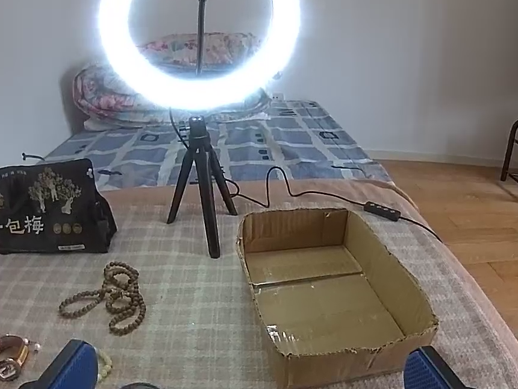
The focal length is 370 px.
Width of the cardboard box located at (343, 310) greater than 10 cm?
1: No
2: Yes
Answer: 2
If I'm looking through this camera, how far away is the cardboard box located at (343, 310)?
1: 43 cm
2: 66 cm
Answer: 1
Say the depth of the small tripod located at (199, 154).
1: 53 cm
2: 79 cm
3: 24 cm
4: 36 cm
Answer: 1
